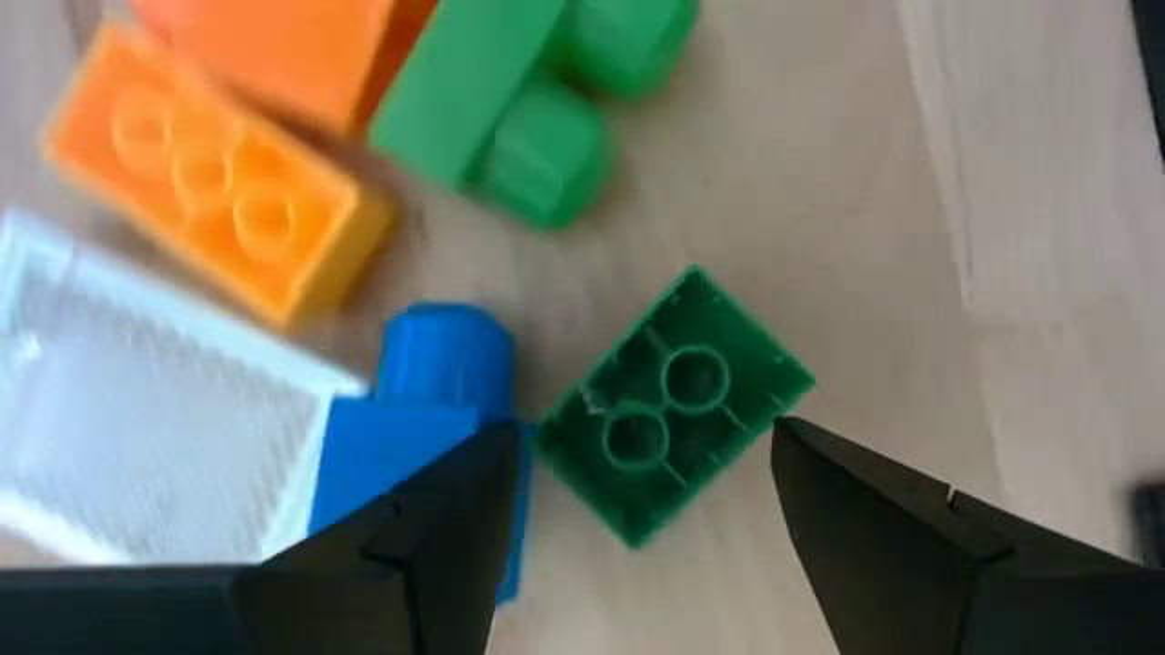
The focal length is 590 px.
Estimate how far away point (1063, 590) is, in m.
0.05
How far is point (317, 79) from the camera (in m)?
0.11
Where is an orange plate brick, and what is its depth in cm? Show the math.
Location: (232, 193)
Opposite edges: (165, 245), (255, 114)
Size in pixels = sqrt((255 - 165)**2 + (245 - 114)**2) = 159 px
Actual size ~ 3.3 cm
Distance = focal length * actual size / size in pixels = 590 * 3.3 / 159 = 12.2 cm
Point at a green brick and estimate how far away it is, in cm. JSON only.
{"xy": [483, 124], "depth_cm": 10.3}
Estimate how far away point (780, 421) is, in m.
0.10
